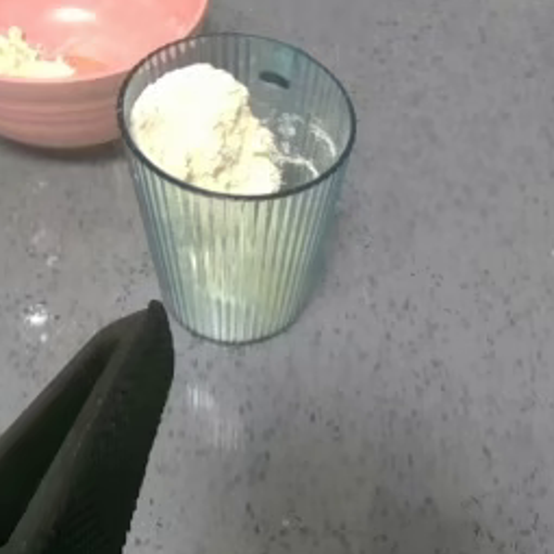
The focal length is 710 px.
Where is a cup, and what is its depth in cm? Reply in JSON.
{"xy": [240, 213], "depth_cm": 24.2}
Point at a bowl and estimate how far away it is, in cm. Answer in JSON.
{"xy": [35, 38], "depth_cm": 38.3}
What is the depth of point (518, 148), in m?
0.43
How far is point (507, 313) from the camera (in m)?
0.36
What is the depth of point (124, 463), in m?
0.10
